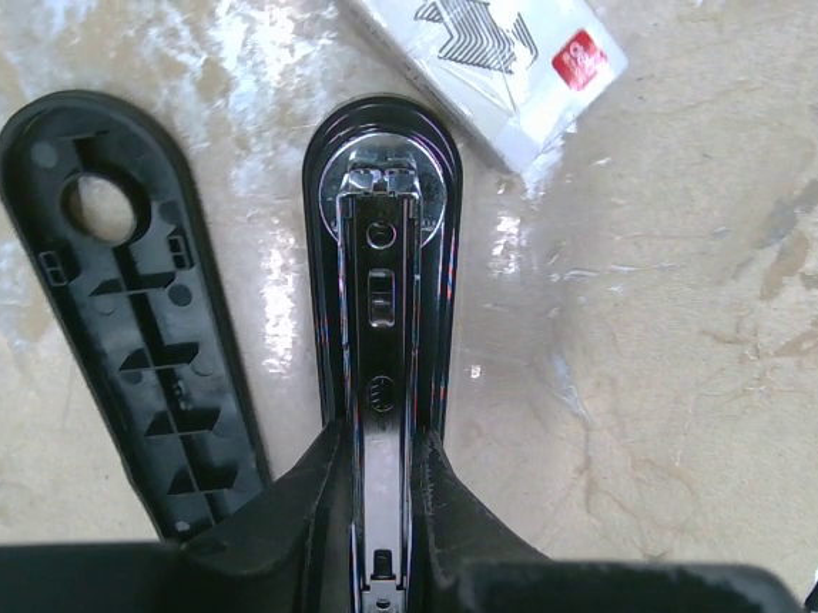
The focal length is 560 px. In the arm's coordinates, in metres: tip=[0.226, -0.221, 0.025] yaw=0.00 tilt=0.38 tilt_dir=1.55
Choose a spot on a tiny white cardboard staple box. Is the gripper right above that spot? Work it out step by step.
Tiny white cardboard staple box: at (515, 67)
Where the gripper would land: (384, 438)
Offset right in the picture ~ 0.026 m
Offset up in the picture ~ 0.089 m
Picture right, in the arm's axes = (cos(yaw), sin(yaw)) = (cos(0.00), sin(0.00)) = (1.000, 0.000)
Picture up, in the arm's axes = (-sin(yaw), cos(yaw)) = (0.000, 1.000)
Move = offset right * picture right + offset up * picture up = 0.026 * (1.000, 0.000) + 0.089 * (0.000, 1.000) = (0.026, 0.089) m
Target = tip + move = (0.226, -0.221) + (0.026, 0.089) = (0.252, -0.132) m
Distance to move = sqrt(0.026**2 + 0.089**2) = 0.093 m
Lined up (within 0.02 m)? 0.093 >= 0.02, so no
